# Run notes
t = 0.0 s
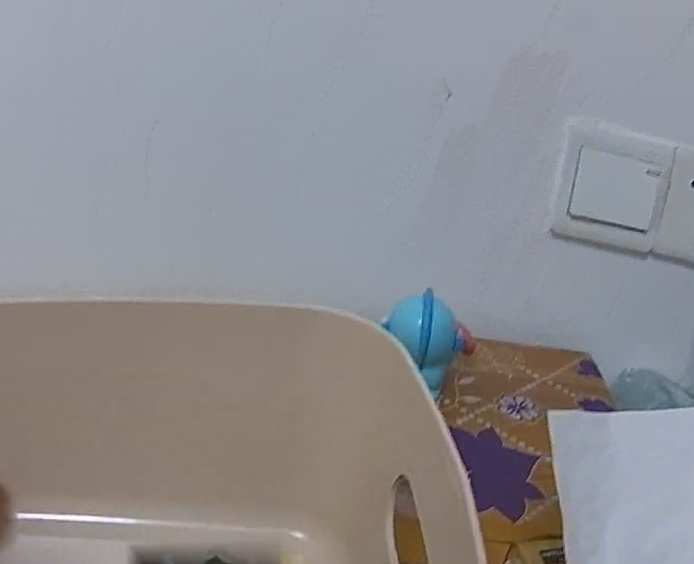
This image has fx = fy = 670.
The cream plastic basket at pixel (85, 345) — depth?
About 25.8 centimetres from the camera.
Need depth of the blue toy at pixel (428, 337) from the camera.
It's roughly 39.8 centimetres from the lens.
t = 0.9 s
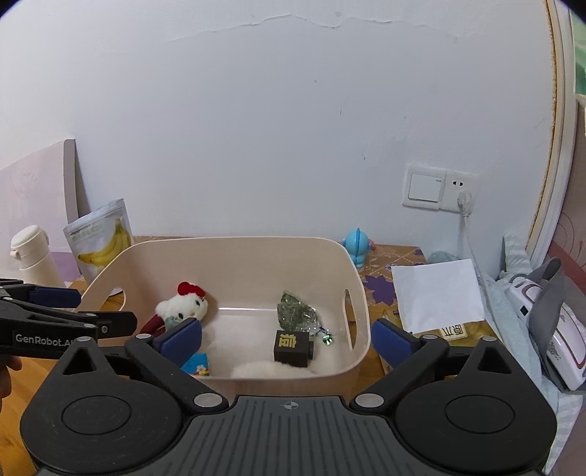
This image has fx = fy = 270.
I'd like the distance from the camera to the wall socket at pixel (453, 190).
The camera is 47.7 centimetres from the wall socket at pixel (453, 190).
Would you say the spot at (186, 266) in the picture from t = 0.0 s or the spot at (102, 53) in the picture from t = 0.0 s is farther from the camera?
the spot at (186, 266) in the picture from t = 0.0 s
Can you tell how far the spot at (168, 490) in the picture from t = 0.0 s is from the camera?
Looks like 28.9 centimetres.
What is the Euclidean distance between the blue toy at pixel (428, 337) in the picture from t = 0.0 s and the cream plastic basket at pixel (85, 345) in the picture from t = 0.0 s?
20.8 centimetres or so.
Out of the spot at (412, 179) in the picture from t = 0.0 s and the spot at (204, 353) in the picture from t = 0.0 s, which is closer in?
It looks like the spot at (204, 353) in the picture from t = 0.0 s is nearer.
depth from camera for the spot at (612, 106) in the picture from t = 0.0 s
The depth is 44.4 centimetres.
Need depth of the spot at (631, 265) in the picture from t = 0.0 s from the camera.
The camera is 49.3 centimetres from the spot at (631, 265) in the picture from t = 0.0 s.
